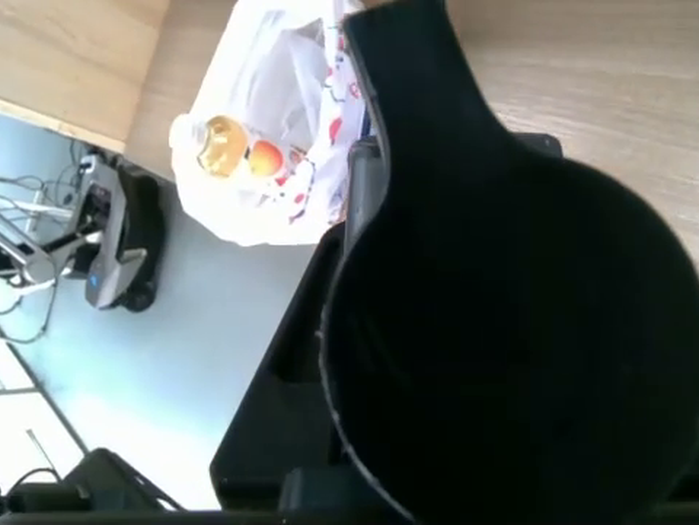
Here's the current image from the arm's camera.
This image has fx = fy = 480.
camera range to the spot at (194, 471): 1.79 m
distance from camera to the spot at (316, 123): 0.60 m
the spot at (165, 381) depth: 2.00 m
